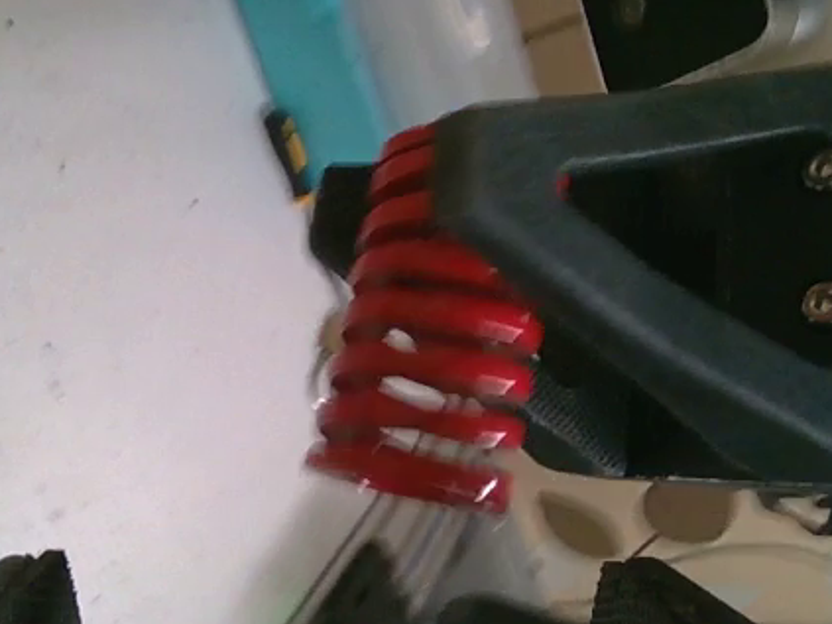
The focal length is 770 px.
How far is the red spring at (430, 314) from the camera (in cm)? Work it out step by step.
True size ≈ 2.3 cm
Opposite edges: (354, 297), (540, 340)
Apparent size = √((540 - 354)² + (340 - 297)²) = 191 px
Distance from the camera = focal length · true size / apparent size = 770 · 2.3 / 191 = 9.3 cm
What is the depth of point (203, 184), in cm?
43.6
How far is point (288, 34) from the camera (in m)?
0.472
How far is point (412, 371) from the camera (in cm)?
8.9
